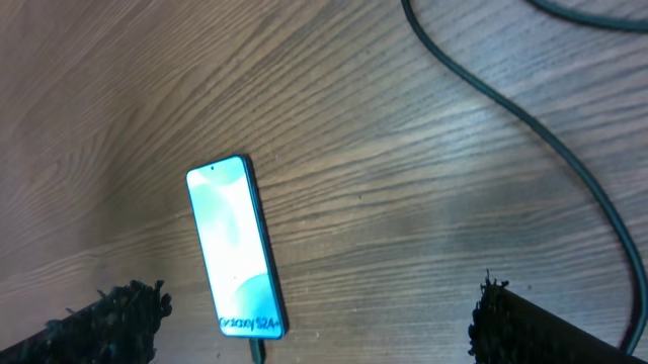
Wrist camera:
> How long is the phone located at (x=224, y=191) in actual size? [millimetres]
159 mm
